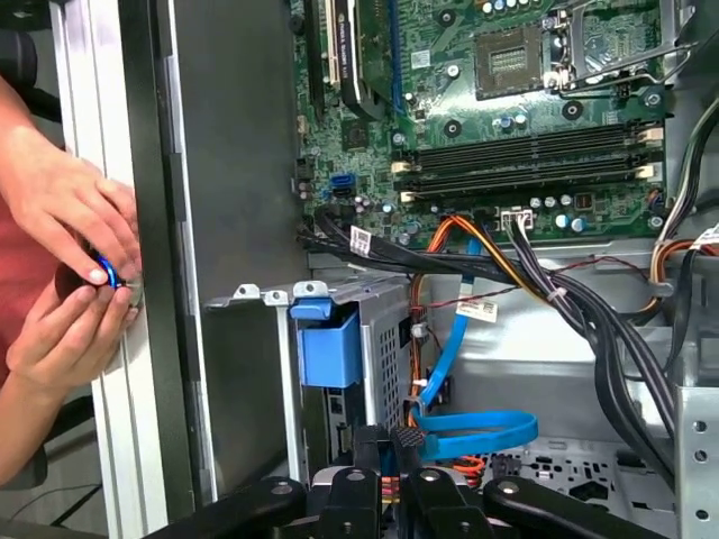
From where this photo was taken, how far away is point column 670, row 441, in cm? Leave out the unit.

18.5

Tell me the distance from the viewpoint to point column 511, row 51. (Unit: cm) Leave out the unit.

28.8

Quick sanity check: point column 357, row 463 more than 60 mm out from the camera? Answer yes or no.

yes

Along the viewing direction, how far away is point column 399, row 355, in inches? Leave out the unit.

9.9

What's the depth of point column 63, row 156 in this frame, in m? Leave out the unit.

0.448

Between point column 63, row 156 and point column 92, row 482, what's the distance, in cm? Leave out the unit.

152.2

